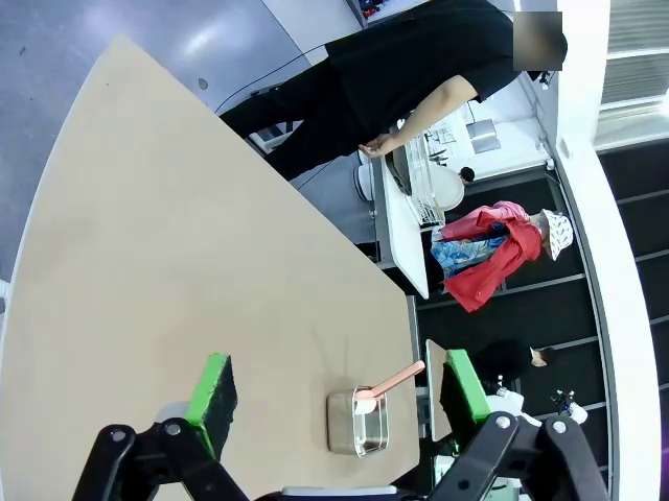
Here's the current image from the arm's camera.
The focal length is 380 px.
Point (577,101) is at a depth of 11 ft.
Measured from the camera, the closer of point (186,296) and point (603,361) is point (186,296).
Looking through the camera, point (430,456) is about 6 ft away.
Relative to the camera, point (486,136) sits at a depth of 17 ft.
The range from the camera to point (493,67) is 4 ft.
